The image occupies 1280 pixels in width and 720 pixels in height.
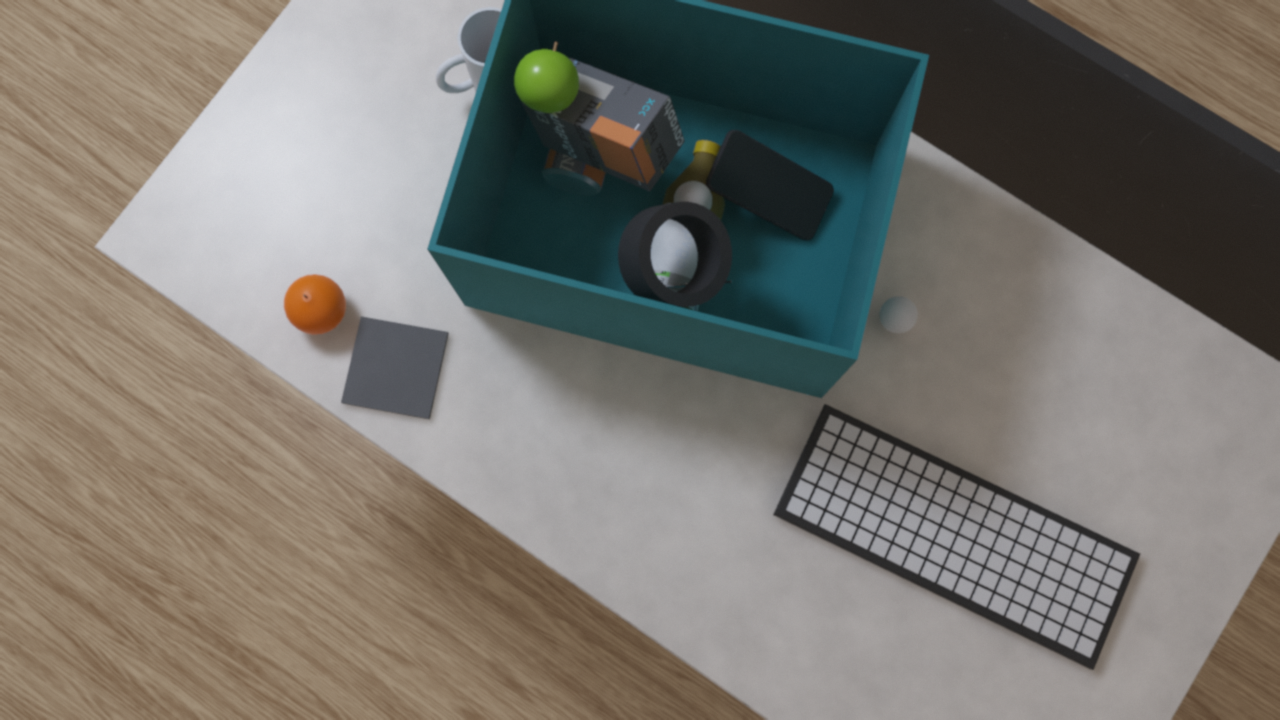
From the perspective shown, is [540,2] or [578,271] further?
[578,271]

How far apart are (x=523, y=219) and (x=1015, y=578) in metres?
0.646

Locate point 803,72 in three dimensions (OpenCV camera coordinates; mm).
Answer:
(165, -290, 1175)

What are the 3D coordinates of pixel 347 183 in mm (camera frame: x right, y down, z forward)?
(-327, -197, 1300)

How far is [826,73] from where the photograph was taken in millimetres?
1164

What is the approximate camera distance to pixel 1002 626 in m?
1.199

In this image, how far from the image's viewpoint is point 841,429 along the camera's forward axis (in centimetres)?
122.9

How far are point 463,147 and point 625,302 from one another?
209 millimetres

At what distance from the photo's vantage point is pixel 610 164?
1.169 m

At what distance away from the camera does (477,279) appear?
1.124 meters

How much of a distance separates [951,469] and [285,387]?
1.240 m

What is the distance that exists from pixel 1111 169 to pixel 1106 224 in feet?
0.428

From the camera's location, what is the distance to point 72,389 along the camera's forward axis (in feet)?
6.646

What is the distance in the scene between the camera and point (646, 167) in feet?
3.754

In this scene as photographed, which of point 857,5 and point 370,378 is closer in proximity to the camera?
point 370,378

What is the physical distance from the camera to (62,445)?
79.03 inches
